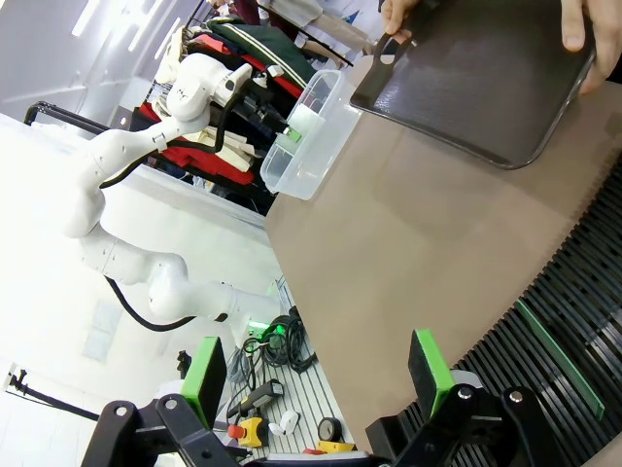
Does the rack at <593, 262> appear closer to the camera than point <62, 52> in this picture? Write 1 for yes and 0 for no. 1
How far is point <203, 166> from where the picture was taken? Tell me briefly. Looks like 2139 millimetres.
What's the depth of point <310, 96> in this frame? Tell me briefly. Depth: 863 millimetres.
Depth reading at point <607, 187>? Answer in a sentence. It's roughly 260 millimetres from the lens.
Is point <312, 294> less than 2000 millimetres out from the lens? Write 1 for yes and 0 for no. 1
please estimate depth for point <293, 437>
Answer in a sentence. It's about 769 millimetres away.
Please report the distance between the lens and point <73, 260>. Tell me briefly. Somewhere near 1732 millimetres.
